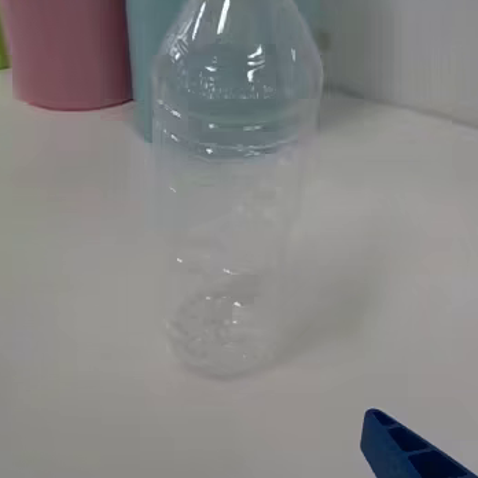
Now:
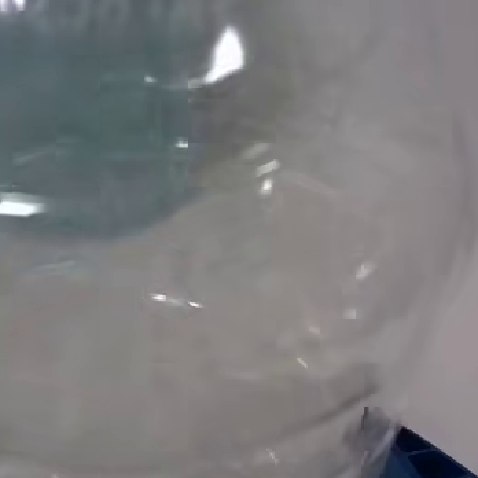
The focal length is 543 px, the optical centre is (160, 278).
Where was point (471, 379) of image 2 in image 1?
[437, 270]
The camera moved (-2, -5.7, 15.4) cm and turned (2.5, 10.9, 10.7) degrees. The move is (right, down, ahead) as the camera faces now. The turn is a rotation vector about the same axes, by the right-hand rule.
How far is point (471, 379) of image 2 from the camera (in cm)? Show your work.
Same point in image 1: (437, 270)
Lens distortion: too large to triangulate
Depth: about 21.9 cm
